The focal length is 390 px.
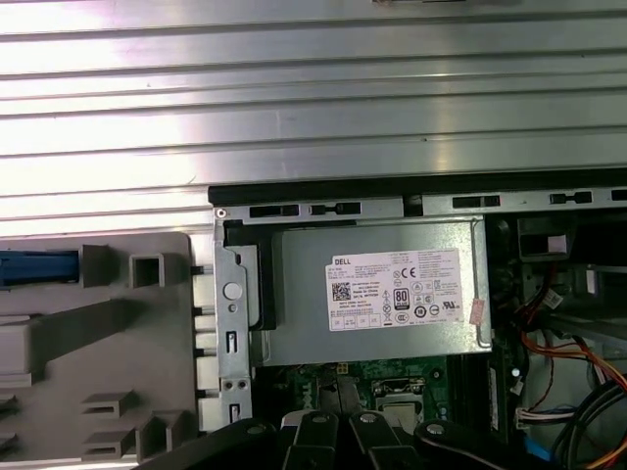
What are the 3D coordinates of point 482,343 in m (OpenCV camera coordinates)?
(0.097, 0.059, 0.221)

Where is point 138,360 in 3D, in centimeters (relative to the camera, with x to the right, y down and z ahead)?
(-16.7, 11.5, 36.6)

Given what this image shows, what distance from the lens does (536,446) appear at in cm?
33.1

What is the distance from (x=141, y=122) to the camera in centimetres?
38.0

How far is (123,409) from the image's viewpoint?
0.35 m

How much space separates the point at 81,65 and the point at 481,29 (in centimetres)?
40.4

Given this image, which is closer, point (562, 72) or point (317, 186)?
point (317, 186)

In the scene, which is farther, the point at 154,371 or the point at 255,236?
the point at 154,371

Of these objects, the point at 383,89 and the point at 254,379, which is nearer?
the point at 254,379

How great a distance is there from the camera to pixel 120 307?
364 mm

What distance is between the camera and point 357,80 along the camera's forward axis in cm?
38.7

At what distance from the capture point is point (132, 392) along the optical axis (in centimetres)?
36.4

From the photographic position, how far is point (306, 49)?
0.39m

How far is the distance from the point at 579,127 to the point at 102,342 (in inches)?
20.35

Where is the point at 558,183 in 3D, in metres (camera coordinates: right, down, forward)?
(0.137, -0.031, 0.215)

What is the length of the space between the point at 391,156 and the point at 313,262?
0.20m

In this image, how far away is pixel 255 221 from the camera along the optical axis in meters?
0.21

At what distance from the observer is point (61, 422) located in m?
0.36

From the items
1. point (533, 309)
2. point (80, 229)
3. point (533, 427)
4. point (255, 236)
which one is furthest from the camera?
point (80, 229)

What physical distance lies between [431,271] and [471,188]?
0.05 metres

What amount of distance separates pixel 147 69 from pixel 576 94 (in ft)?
1.42

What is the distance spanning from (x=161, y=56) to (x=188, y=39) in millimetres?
32

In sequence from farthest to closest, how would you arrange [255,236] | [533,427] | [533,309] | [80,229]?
[80,229], [533,427], [533,309], [255,236]
